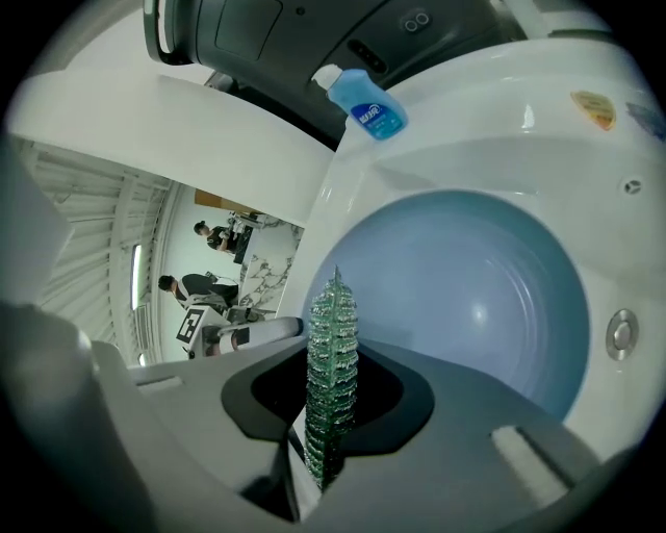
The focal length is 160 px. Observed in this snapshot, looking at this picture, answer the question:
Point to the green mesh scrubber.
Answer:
[331,343]

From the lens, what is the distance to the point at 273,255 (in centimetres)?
70.1

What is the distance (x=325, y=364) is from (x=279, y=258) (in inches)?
27.64

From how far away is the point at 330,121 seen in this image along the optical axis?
340 millimetres

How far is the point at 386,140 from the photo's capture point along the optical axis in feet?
0.550

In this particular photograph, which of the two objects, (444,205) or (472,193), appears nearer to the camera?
(472,193)

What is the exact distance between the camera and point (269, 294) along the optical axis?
29.24 inches

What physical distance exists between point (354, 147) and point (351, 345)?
0.255m

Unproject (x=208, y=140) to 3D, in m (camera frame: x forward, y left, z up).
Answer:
(0.255, 0.296, 0.285)

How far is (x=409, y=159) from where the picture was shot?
0.151 metres

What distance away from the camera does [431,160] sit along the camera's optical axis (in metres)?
0.134

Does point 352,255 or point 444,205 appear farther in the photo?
point 352,255

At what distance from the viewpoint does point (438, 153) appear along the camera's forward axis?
12.1cm

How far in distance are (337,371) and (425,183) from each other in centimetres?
21.3

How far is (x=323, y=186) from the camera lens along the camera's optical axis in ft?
0.773

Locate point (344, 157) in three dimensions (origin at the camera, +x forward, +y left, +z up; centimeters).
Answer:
(21.7, -1.7, 15.9)

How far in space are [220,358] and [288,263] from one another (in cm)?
71.1

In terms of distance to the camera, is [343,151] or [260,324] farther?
[343,151]
